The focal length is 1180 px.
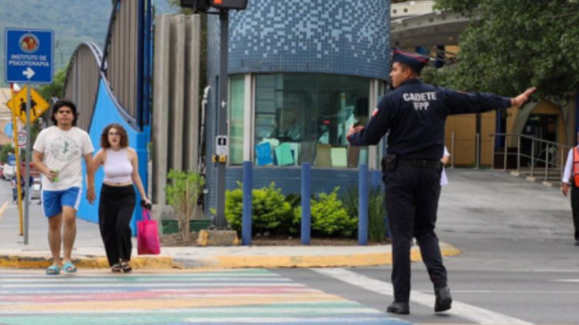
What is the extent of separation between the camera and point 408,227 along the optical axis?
935 cm

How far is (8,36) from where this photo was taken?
1722cm

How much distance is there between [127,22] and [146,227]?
9901 mm

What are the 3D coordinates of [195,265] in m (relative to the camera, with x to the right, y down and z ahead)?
(-1.19, 1.31, 14.94)

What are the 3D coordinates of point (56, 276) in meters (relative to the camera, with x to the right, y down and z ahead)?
(-2.58, 1.27, 13.05)

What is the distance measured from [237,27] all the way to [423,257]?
34.5 ft

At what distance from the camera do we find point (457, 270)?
15439 millimetres

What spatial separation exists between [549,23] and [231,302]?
871 inches

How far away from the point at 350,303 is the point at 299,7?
9.57 metres

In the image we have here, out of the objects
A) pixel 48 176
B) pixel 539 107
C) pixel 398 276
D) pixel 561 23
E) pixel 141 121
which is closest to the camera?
pixel 398 276

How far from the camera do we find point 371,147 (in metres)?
19.8

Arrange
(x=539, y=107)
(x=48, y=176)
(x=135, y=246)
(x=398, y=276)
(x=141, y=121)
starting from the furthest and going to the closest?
(x=539, y=107), (x=141, y=121), (x=135, y=246), (x=48, y=176), (x=398, y=276)

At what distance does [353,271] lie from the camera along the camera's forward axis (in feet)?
47.6

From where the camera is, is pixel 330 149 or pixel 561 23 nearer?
pixel 330 149

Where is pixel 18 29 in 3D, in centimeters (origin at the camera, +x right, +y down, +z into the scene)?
(-397, -196, 1724)

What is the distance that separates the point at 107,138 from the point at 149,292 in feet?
10.3

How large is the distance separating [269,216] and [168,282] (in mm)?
5563

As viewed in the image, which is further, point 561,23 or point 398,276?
point 561,23

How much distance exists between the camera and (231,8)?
15.9 meters

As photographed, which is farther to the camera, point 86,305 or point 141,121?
point 141,121

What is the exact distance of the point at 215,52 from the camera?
65.0 ft

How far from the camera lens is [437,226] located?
22.5m

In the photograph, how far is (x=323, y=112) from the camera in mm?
19201
